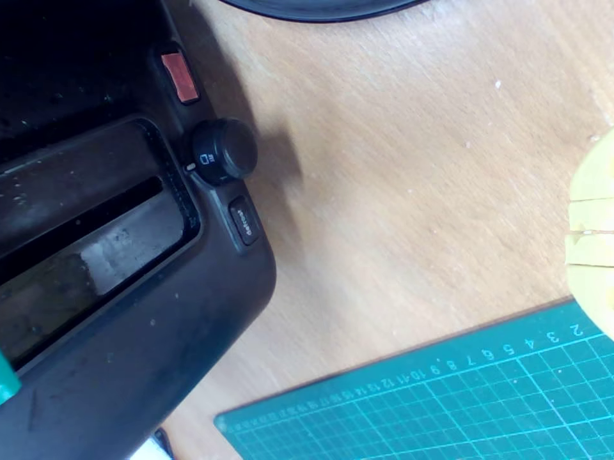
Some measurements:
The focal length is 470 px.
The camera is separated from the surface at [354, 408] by 15.7 in.
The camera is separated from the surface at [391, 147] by 11.4 in.
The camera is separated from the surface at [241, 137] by 10.8 in.
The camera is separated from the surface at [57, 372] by 7.5 in.
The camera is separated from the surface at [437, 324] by 12.8 in.
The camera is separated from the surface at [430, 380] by 13.6 in.
